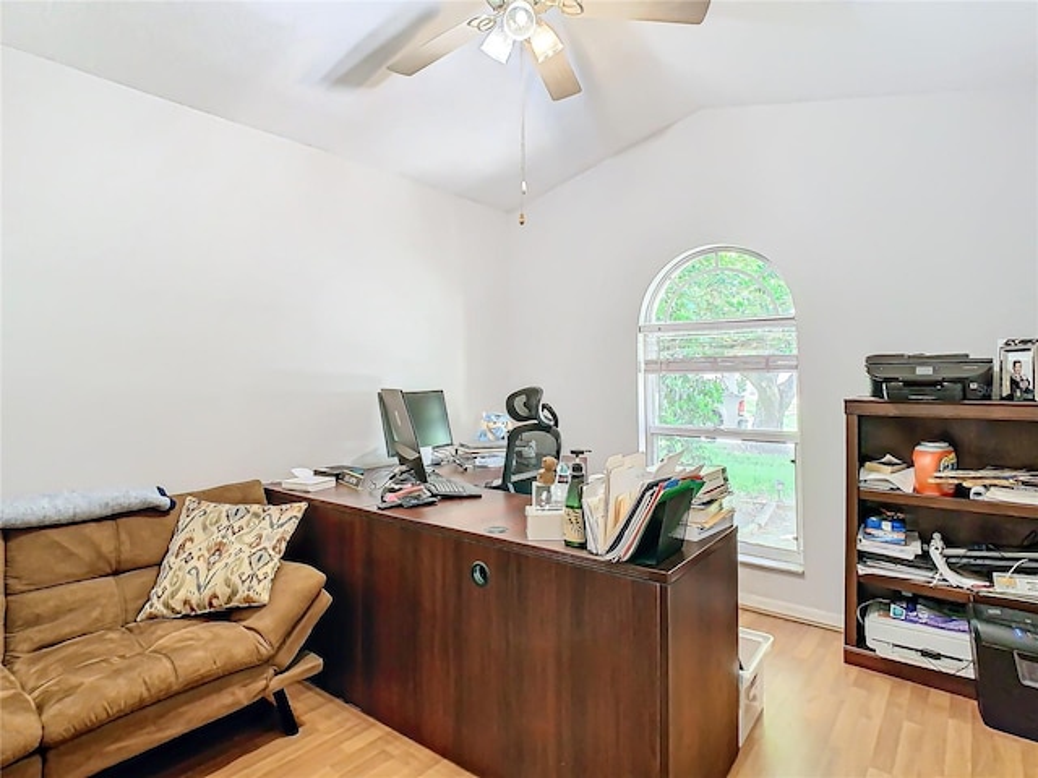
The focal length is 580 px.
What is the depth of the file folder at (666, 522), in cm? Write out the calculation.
Edge pixels: (691, 477), (650, 566)
Physical span ≈ 26.9 cm
Apparent span = √((691 - 650)² + (566 - 477)²) = 98 px
Distance = focal length · physical span / apparent span = 580 · 26.9 / 98 = 159.2 cm
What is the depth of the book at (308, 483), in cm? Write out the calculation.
Edge pixels: (280, 486), (336, 481)
Physical span ≈ 25.7 cm
Apparent span = √((336 - 280)² + (486 - 481)²) = 56 px
Distance = focal length · physical span / apparent span = 580 · 25.7 / 56 = 266.2 cm
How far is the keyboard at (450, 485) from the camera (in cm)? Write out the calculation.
Edge pixels: (425, 481), (481, 496)
Physical span ≈ 25.2 cm
Apparent span = √((481 - 425)² + (496 - 481)²) = 58 px
Distance = focal length · physical span / apparent span = 580 · 25.2 / 58 = 252.0 cm
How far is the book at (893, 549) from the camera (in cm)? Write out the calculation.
Edge pixels: (857, 541), (921, 546)
Physical span ≈ 29.5 cm
Apparent span = √((921 - 857)² + (546 - 541)²) = 64 px
Distance = focal length · physical span / apparent span = 580 · 29.5 / 64 = 267.3 cm
